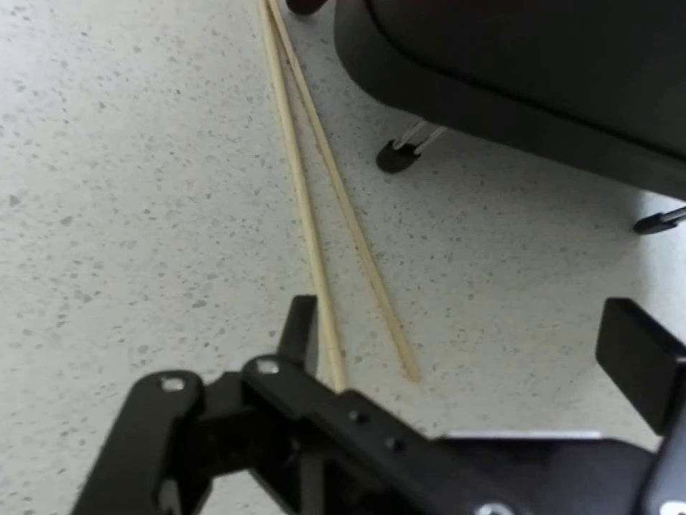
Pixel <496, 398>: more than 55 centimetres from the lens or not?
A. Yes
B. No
B.
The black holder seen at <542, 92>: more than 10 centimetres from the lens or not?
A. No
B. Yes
B.
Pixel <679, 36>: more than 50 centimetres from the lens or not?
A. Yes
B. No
B.
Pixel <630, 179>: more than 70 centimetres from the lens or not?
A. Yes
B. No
B.
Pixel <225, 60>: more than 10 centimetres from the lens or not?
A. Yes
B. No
A.
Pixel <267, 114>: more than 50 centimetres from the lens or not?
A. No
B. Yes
A.
